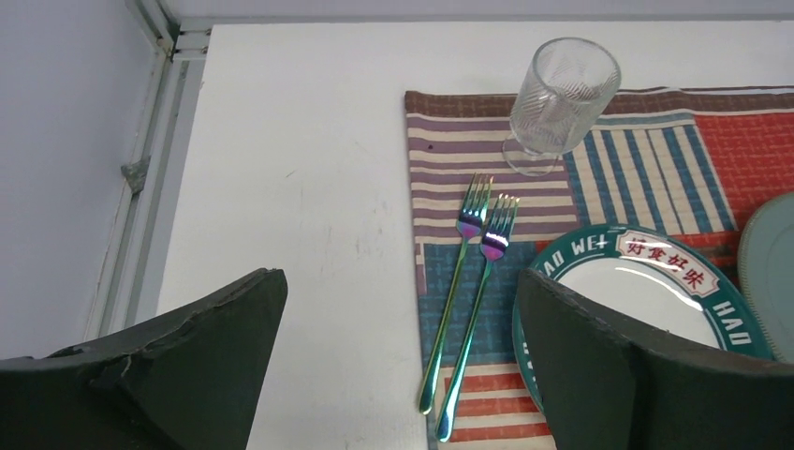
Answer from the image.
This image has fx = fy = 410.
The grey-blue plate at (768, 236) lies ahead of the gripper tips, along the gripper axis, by 145 mm.
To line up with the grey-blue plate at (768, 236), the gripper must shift right.
